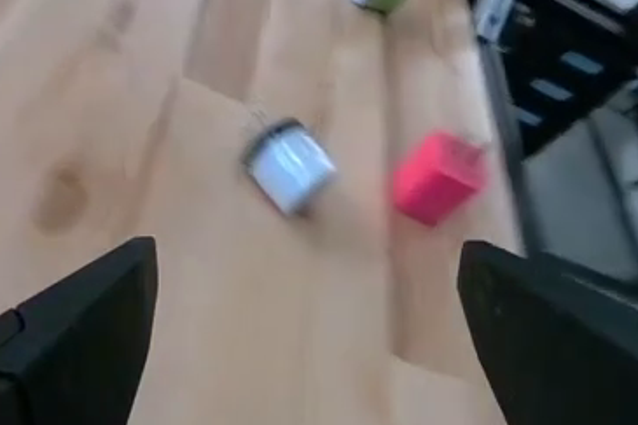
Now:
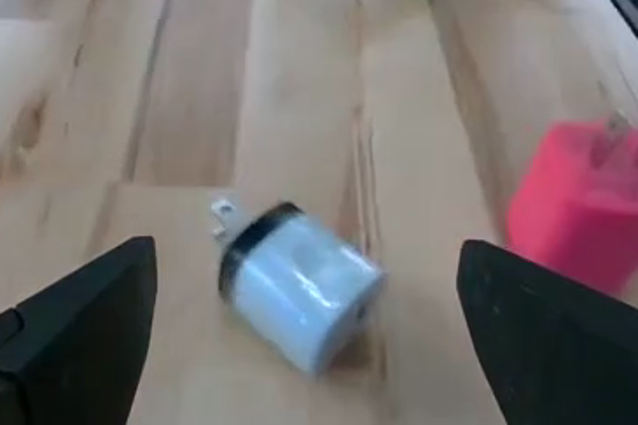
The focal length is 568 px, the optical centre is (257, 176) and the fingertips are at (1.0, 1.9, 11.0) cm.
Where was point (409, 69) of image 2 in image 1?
[361, 71]
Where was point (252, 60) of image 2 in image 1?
[268, 30]
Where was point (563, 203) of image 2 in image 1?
[431, 168]
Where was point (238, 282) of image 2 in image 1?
[262, 157]
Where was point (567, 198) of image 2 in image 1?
[434, 167]
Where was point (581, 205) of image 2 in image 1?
[439, 172]
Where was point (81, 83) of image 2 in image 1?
[155, 0]
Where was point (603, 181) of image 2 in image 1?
[452, 164]
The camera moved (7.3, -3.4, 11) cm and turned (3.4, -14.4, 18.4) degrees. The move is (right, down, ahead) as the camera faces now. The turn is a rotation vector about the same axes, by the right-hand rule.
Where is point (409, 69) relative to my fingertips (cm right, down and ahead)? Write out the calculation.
In image 1: (361, 71)
Lens distortion: small
Corrected for the turn = (361, 71) rotated by (-3.4, 14.4, -18.4) degrees = (477, 46)
Disparity in x = 477 − 409 = 68 px
Pixels from centre = 477 − 257 = 220 px
Depth = (focal length × move right − pixels from centre × move ahead) ÷ disparity = (568 × 7.3 − 220 × 11) ÷ 68 = (4146.4 − 2420) ÷ 68 = 1726.4 ÷ 68 = 25.4 cm
Right of the camera = (x − centre x) × depth ÷ focal length = (409 − 257) × 25.4 ÷ 568 = 6.8 cm
Down from the camera = (y − centre y) × depth ÷ focal length = (69 − 176) × 25.4 ÷ 568 = -4.8 cm
Offset = (right, down, depth) − fingertips = (6.8, -4.8, 25.4) − (1.0, 1.9, 11.0) = (5.8, -6.7, 14.4) cm
Between the fingers? no
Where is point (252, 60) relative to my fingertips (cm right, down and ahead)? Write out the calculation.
In image 1: (268, 30)
Lens distortion: small
Corrected for the turn = (268, 30) rotated by (-3.4, 14.4, -18.4) degrees = (368, 43)
Disparity in x = 368 − 252 = 116 px
Pixels from centre = 368 − 257 = 111 px
Depth = (focal length × move right − pixels from centre × move ahead) ÷ disparity = (568 × 7.3 − 111 × 11) ÷ 116 = (4146.4 − 1221) ÷ 116 = 2925.4 ÷ 116 = 25.2 cm
Right of the camera = (x − centre x) × depth ÷ focal length = (252 − 257) × 25.2 ÷ 568 = -0.2 cm
Down from the camera = (y − centre y) × depth ÷ focal length = (60 − 176) × 25.2 ÷ 568 = -5.1 cm
Offset = (right, down, depth) − fingertips = (-0.2, -5.1, 25.2) − (1.0, 1.9, 11.0) = (-1.2, -7.0, 14.2) cm
Between the fingers? no
